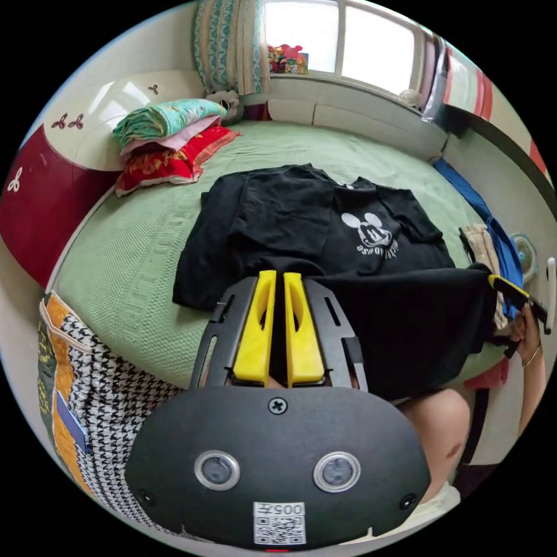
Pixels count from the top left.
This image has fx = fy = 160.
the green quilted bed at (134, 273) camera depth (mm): 294
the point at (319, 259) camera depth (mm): 307
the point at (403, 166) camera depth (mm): 728
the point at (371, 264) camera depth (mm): 316
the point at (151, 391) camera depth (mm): 361
